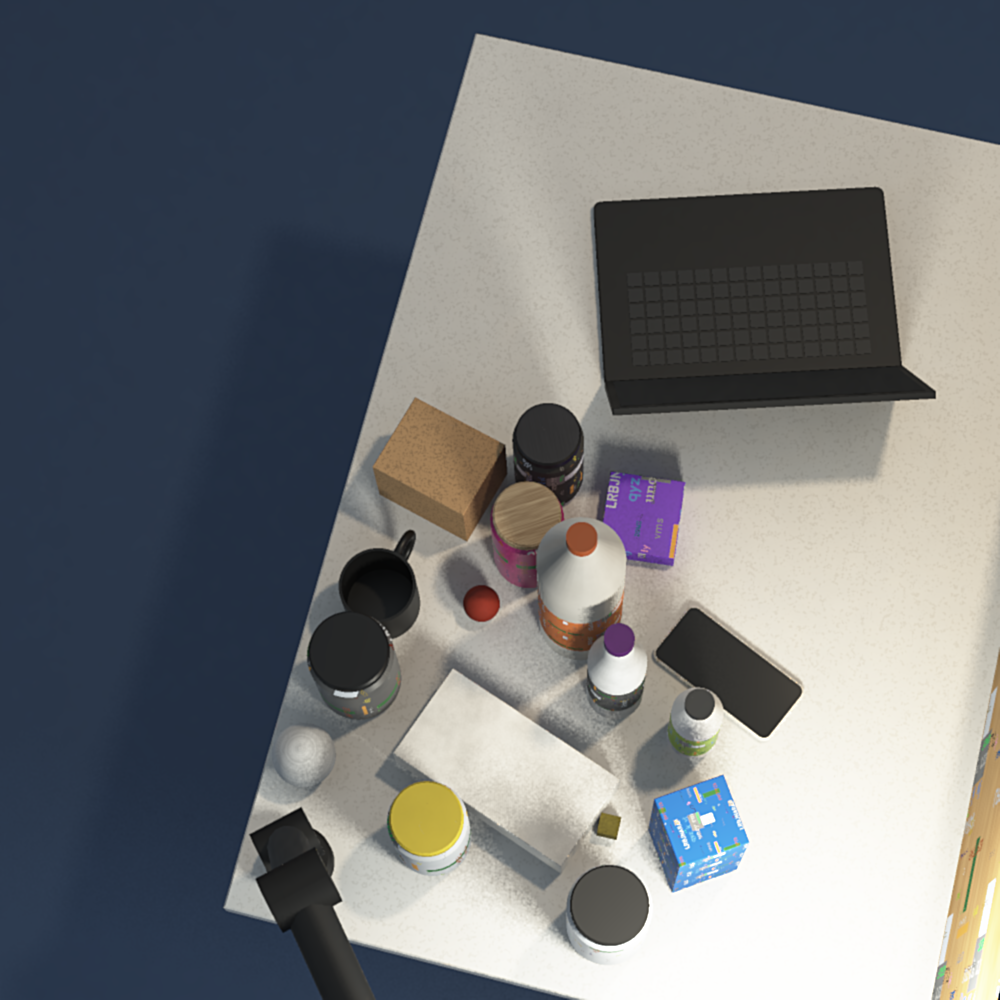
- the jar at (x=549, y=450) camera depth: 2.4 meters
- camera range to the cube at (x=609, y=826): 2.4 meters
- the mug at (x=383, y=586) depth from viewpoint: 2.5 meters
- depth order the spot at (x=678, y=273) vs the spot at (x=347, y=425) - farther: the spot at (x=347, y=425)
